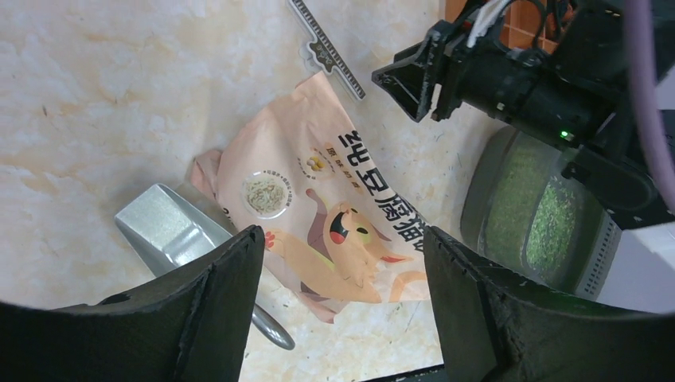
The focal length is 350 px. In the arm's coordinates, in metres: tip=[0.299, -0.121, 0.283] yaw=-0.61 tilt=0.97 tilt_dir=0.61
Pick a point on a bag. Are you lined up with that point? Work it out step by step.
Bag: pixel (294, 181)
Where the gripper would land, going straight down: (243, 213)
Offset right in the picture ≈ 0.044 m
Offset up in the picture ≈ 0.033 m
Picture right, in the arm's axes = (cos(yaw), sin(yaw)) = (cos(-0.61), sin(-0.61)) = (0.820, -0.573)
Picture up, in the arm's axes = (-sin(yaw), cos(yaw)) = (0.573, 0.820)
Move = offset right × picture right + offset up × picture up = 0.044 × (0.820, -0.573) + 0.033 × (0.573, 0.820) = (0.055, 0.002) m
New position = tip + move = (0.299, -0.121) + (0.055, 0.002) = (0.354, -0.119) m
Distance to move = √(0.055² + 0.002²) = 0.055 m
Lined up (within 0.02 m)? 0.055 ≥ 0.02, so no
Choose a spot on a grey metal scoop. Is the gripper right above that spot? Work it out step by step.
Grey metal scoop: pixel (174, 226)
Where the gripper would land, going straight down: (243, 213)
Offset right in the picture ≈ -0.062 m
Offset up in the picture ≈ -0.014 m
Picture right, in the arm's axes = (cos(yaw), sin(yaw)) = (cos(-0.61), sin(-0.61)) = (0.820, -0.573)
Picture up, in the arm's axes = (-sin(yaw), cos(yaw)) = (0.573, 0.820)
Move = offset right × picture right + offset up × picture up = -0.062 × (0.820, -0.573) + (-0.014) × (0.573, 0.820) = (-0.059, 0.024) m
New position = tip + move = (0.299, -0.121) + (-0.059, 0.024) = (0.240, -0.097) m
Distance to move = √((-0.059)² + 0.024²) = 0.064 m
Lined up (within 0.02 m)? 0.064 ≥ 0.02, so no
